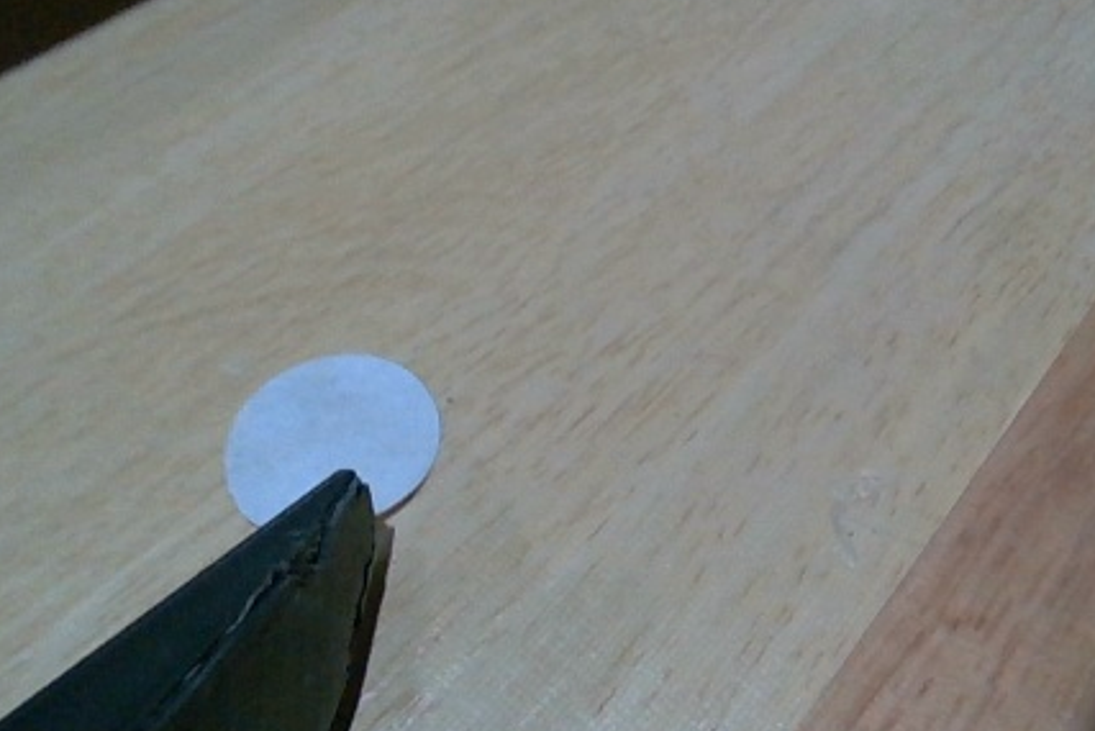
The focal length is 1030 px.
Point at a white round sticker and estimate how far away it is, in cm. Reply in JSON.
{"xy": [334, 437], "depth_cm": 11.7}
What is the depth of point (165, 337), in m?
0.13
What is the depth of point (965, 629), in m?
0.10
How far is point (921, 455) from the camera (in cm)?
11.7
